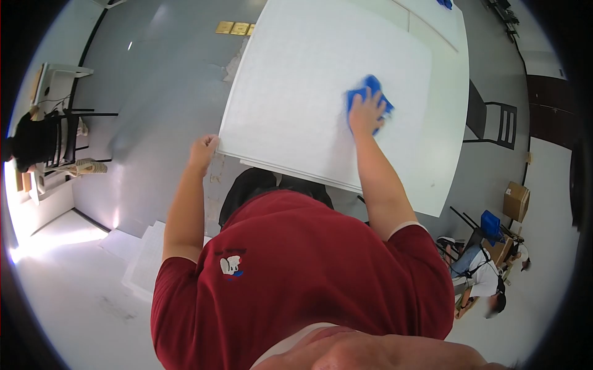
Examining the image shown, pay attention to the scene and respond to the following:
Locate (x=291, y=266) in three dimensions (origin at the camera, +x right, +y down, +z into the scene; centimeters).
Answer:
(-0.3, 8.8, 19.0)

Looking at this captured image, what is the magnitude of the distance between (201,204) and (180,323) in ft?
0.948

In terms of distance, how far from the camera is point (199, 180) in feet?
1.251

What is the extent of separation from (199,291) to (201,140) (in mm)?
361

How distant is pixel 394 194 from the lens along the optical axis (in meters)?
0.328

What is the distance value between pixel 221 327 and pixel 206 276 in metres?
0.061

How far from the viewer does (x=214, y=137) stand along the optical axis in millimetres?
440

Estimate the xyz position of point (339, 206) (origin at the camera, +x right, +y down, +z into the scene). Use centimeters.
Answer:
(23.7, 12.1, 97.4)

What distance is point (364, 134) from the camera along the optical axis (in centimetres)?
41.3

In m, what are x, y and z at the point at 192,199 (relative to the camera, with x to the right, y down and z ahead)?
(-0.210, 0.032, 0.351)

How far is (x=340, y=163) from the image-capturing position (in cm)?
50.4

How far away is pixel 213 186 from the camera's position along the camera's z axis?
47.63 inches

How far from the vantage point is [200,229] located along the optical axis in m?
0.365

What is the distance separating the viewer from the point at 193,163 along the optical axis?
0.370 meters

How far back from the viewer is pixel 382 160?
1.245 feet
